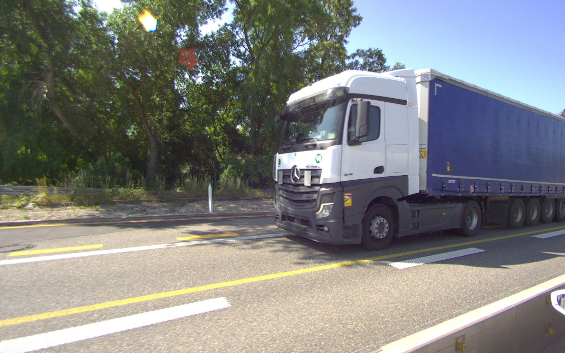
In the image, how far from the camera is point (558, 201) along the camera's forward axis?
11.6 meters

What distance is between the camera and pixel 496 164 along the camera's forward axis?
864 centimetres

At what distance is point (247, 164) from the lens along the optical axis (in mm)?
19584

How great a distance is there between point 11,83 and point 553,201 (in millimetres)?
27629

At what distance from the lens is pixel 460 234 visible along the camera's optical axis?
26.3 feet

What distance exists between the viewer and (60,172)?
52.9ft

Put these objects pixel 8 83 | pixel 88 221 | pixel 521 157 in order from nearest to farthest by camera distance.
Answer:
pixel 88 221, pixel 521 157, pixel 8 83

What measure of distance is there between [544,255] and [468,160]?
8.98 feet

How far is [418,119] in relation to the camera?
6699 mm

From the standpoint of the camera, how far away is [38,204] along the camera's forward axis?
33.5 ft

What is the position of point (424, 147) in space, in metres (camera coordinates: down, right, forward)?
(-0.71, 3.30, 6.86)

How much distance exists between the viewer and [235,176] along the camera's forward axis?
62.6 ft

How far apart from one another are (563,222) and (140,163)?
72.9ft

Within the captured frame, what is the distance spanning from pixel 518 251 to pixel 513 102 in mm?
5179

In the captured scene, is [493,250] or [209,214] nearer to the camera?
[493,250]

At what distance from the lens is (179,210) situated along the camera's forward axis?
38.6ft

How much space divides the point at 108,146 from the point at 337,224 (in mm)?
16056

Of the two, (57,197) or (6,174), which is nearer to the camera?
(57,197)

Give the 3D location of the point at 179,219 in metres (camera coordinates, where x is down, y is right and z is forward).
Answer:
(1.26, -3.41, 9.36)

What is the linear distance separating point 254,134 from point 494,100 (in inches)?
593

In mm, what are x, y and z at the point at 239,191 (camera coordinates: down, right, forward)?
(709, -2470, 16018)

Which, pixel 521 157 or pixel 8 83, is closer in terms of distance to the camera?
pixel 521 157

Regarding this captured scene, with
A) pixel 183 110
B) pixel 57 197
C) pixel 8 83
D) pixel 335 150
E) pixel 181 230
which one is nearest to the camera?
pixel 335 150
